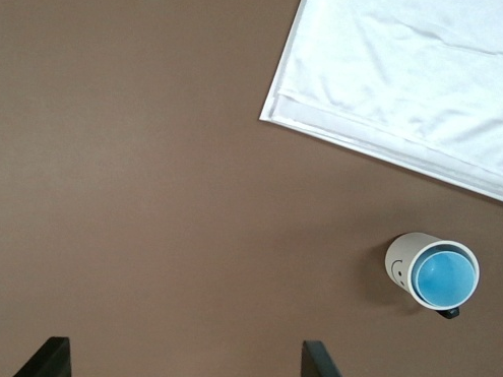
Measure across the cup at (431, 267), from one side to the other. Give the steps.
Actual span ~ 9.2 cm
Edge pixels: (422, 305), (439, 238)
Span in pixels = sqrt((439 - 422)**2 + (305 - 238)**2) = 69 px
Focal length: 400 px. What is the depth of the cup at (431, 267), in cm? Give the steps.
Distance = focal length * actual span / span in pixels = 400 * 9.2 / 69 = 53.3 cm
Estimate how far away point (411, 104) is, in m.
0.571
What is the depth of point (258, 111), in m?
0.579
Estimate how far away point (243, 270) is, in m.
0.610
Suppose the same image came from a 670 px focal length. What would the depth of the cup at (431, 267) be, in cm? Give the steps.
Distance = focal length * actual span / span in pixels = 670 * 9.2 / 69 = 89.3 cm
